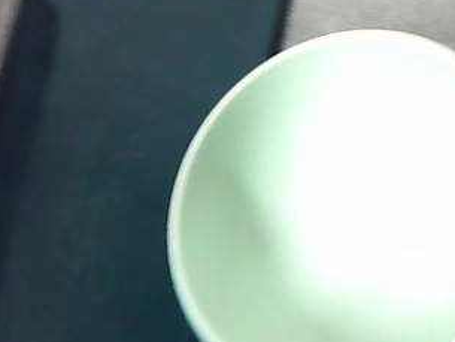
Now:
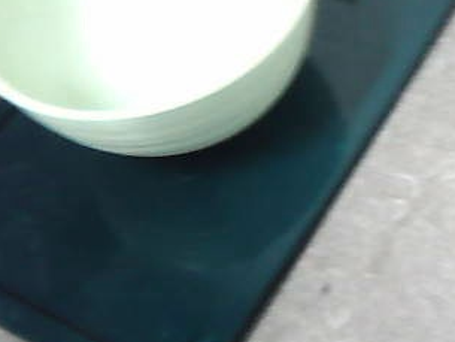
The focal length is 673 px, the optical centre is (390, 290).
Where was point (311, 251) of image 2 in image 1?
hidden
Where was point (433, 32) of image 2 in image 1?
hidden
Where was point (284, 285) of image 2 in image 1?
out of view
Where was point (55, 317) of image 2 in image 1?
out of view
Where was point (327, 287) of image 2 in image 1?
out of view
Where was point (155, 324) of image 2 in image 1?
out of view
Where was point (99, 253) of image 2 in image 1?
out of view
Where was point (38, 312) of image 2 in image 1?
out of view
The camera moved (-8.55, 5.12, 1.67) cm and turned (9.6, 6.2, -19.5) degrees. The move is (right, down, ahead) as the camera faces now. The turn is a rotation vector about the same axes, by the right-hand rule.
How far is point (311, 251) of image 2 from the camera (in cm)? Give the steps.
Match in image 1: hidden, so can't triangulate
Depth by eye ≈ 27.5 cm
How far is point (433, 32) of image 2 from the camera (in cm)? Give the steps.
Match in image 1: hidden, so can't triangulate
Depth by eye ≈ 31.3 cm
